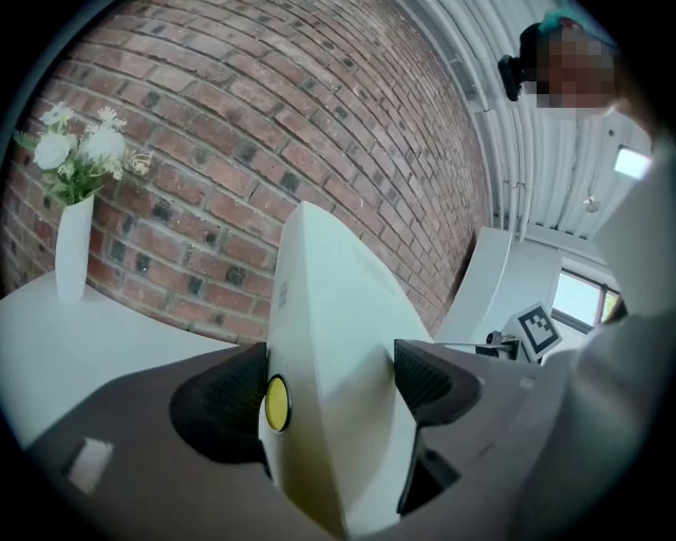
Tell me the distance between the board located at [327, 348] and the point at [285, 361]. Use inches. 1.0 in
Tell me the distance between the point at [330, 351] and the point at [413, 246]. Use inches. 25.7 in
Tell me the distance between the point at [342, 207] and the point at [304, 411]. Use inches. 16.2 in
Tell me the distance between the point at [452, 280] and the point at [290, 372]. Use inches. 53.6 in
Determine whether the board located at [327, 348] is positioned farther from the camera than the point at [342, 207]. No
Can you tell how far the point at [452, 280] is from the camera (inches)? 42.2 in
